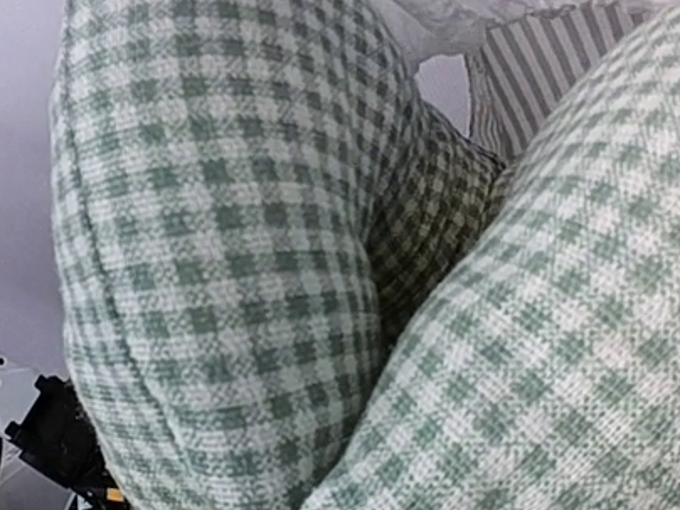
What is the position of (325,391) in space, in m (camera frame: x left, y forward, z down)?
(0.002, 0.082, 0.020)

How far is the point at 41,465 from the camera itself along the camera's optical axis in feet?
1.321

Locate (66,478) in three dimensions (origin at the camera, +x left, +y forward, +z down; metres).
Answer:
(0.230, 0.420, 0.187)

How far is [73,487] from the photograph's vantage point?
44.2cm

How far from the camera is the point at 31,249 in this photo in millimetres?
594

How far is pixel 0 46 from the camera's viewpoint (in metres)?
0.483

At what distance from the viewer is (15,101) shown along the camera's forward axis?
518mm

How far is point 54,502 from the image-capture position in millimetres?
550

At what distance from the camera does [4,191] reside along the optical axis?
55.4 centimetres

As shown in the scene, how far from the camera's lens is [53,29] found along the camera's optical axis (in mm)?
497

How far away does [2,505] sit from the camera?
0.594 metres
